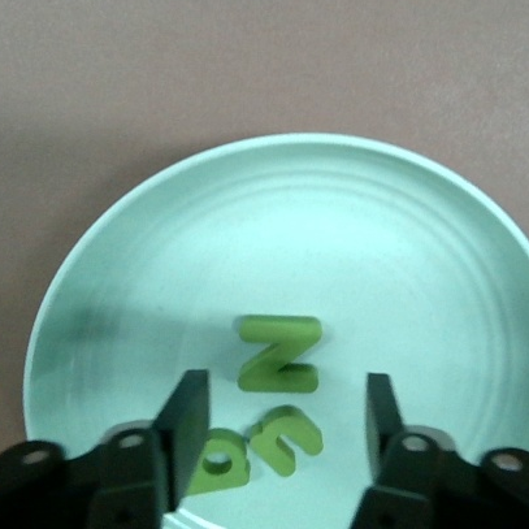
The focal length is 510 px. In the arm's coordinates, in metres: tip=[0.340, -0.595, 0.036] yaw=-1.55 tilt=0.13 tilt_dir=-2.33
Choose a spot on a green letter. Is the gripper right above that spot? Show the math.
Green letter: pixel (269, 372)
Going straight down, the gripper lands at: (284, 370)
Gap right in the picture ≈ -0.006 m
Gap up in the picture ≈ 0.000 m
Picture right, in the arm's axes = (cos(yaw), sin(yaw)) = (cos(-1.55), sin(-1.55)) = (0.021, -1.000)
Picture up, in the arm's axes = (-sin(yaw), cos(yaw)) = (1.000, 0.021)
Move = gap right × picture right + gap up × picture up = -0.006 × (0.021, -1.000) + 0.000 × (1.000, 0.021) = (0.000, 0.006) m
Target = tip + move = (0.340, -0.595) + (0.000, 0.006) = (0.340, -0.589) m
Length of the move = √(0.000² + 0.006²) = 0.006 m
Lined up (within 0.02 m)? 0.006 < 0.02, so yes
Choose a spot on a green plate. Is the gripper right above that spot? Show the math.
Green plate: pixel (354, 233)
Going straight down, the gripper lands at: (284, 370)
Gap right in the picture ≈ 0.028 m
Gap up in the picture ≈ 0.052 m
Picture right, in the arm's axes = (cos(yaw), sin(yaw)) = (cos(-1.55), sin(-1.55)) = (0.021, -1.000)
Picture up, in the arm's axes = (-sin(yaw), cos(yaw)) = (1.000, 0.021)
Move = gap right × picture right + gap up × picture up = 0.028 × (0.021, -1.000) + 0.052 × (1.000, 0.021) = (0.053, -0.027) m
Target = tip + move = (0.340, -0.595) + (0.053, -0.027) = (0.393, -0.622) m
Length of the move = √(0.053² + (-0.027)²) = 0.059 m
Lined up (within 0.02 m)? 0.059 ≥ 0.02, so no
